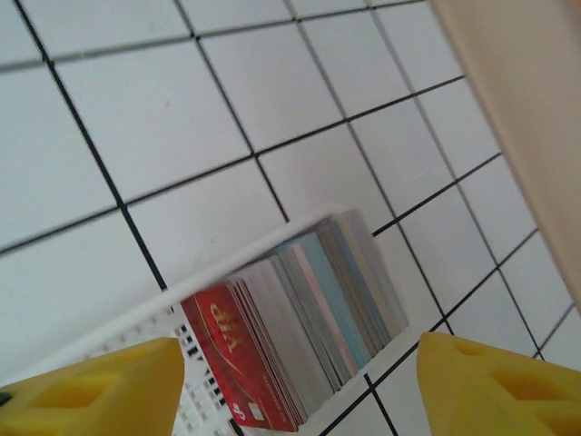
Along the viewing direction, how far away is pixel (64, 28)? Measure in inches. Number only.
8.9
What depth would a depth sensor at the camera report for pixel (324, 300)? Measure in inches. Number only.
8.2
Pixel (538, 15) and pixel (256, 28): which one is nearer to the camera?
pixel (256, 28)
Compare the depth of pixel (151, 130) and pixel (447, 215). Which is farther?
pixel (447, 215)
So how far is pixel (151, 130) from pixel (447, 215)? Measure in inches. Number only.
11.0
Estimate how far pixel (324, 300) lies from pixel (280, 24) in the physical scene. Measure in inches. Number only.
9.4
